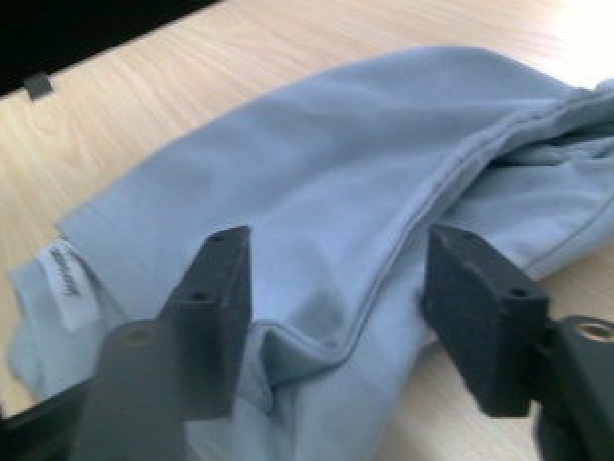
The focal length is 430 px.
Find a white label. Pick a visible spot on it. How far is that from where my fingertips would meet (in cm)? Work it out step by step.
Where the fingertips would meet: pixel (334, 258), depth ≈ 11.2 cm
White label: pixel (60, 262), depth ≈ 18.8 cm
Forward = object depth − fingertip depth = 18.8 − 11.2 = 7.6 cm
Right of the fingertips ≈ -11.4 cm
Down from the fingertips ≈ 0.6 cm
Distance = √(forward² + right² + down²) = √(7.6² + (-11.4)² + 0.6²) = 13.7 cm
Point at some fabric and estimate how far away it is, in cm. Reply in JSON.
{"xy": [430, 135], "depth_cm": 20.3}
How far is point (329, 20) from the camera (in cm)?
36.3
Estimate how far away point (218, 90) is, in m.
0.318
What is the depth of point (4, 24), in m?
1.083
